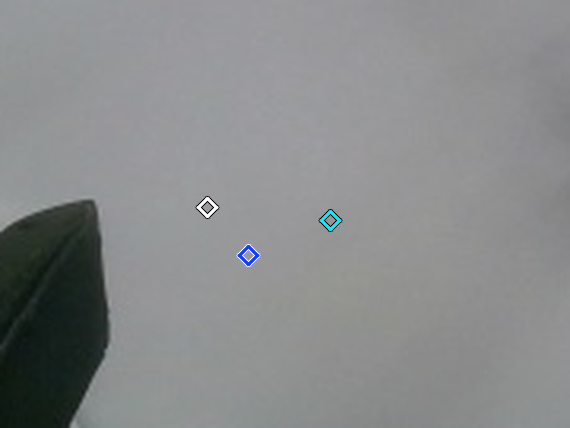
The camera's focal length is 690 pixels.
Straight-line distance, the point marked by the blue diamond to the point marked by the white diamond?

Approx. 3.3 cm.

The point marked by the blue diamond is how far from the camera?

Approx. 35.8 cm.

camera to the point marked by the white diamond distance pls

Approx. 36.0 cm.

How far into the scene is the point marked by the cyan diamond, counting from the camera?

Approx. 37.9 cm.

